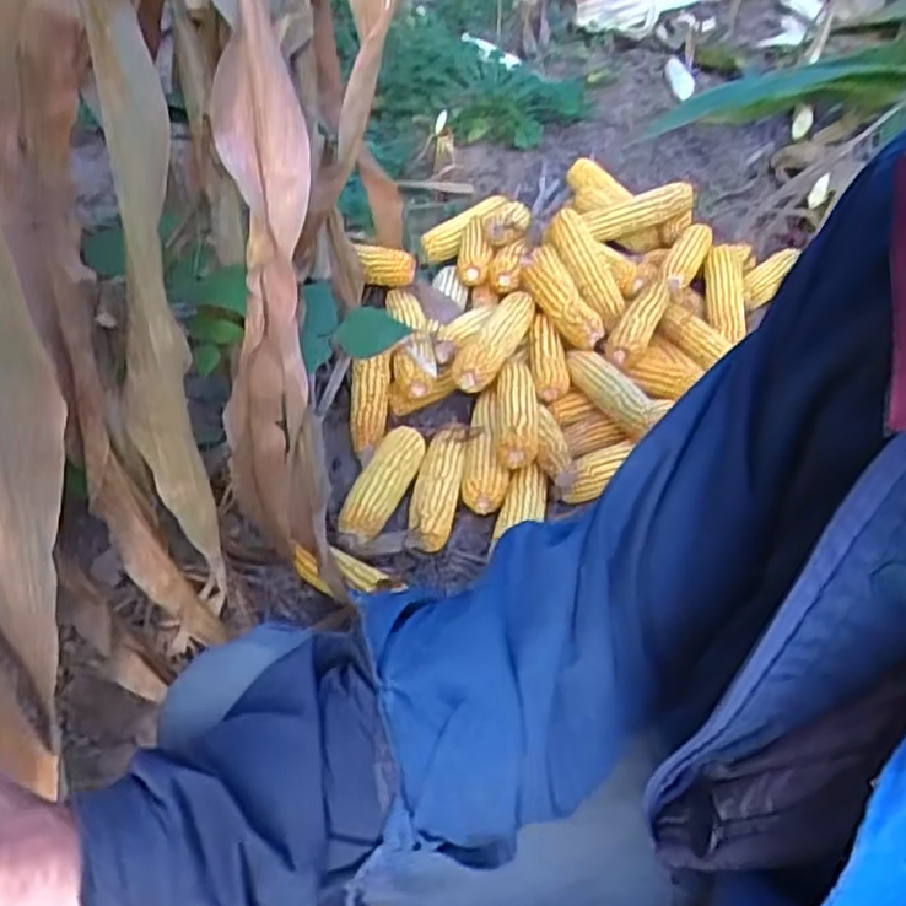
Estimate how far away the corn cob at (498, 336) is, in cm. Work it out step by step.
Opposite edges: (529, 294), (459, 389)
True size ≈ 16.8 cm
Size in the image = sqrt((529 - 459)^2 + (389 - 294)^2) = 118 px
Focal length ≈ 900 px
Distance from the camera = focal length * true size / size in the image = 900 * 16.8 / 118 = 128.1 cm
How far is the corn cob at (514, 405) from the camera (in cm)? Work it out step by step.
Opposite edges: (514, 355), (514, 470)
True size ≈ 15.3 cm
Size in the image = 470 - 355 = 115 px
Distance from the camera = focal length * true size / size in the image = 900 * 15.3 / 115 = 119.7 cm
